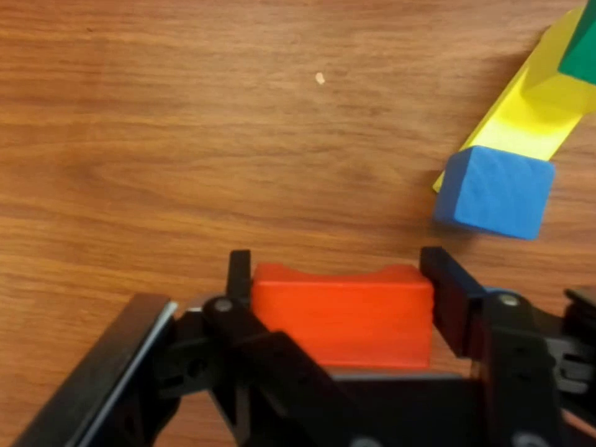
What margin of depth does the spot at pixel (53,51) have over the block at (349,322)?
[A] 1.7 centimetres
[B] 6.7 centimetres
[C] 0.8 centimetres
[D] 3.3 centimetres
B

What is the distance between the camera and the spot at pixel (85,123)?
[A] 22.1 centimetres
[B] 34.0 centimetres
A

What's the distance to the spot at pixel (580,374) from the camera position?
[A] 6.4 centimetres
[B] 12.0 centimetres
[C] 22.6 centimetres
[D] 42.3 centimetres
B

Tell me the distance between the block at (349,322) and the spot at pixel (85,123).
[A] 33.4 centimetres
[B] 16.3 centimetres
B

